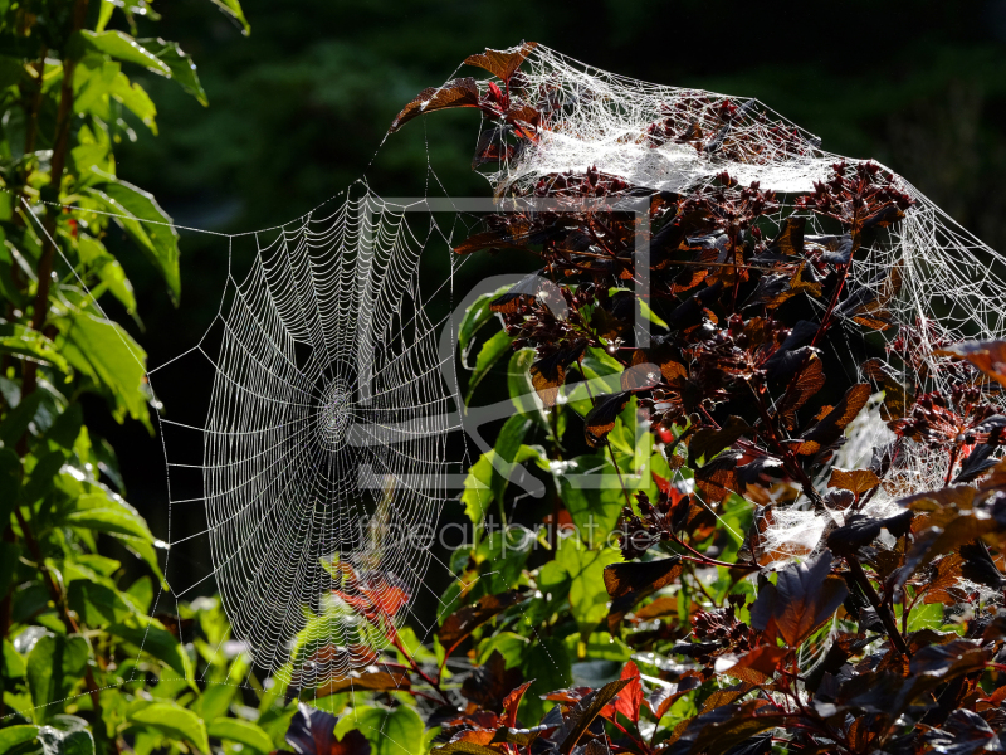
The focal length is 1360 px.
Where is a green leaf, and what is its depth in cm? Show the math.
Pixel: (143, 227)
Endpoints: (110, 181), (180, 295)
Size in the image = √((180 - 110)² + (295 - 181)²) = 134 px
Physical size ≈ 6.6 cm
Distance = focal length × physical size / size in the image = 1360 × 6.6 / 134 = 67.0 cm
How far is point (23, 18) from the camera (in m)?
0.676
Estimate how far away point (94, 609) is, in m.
0.641
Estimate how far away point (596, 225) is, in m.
0.529
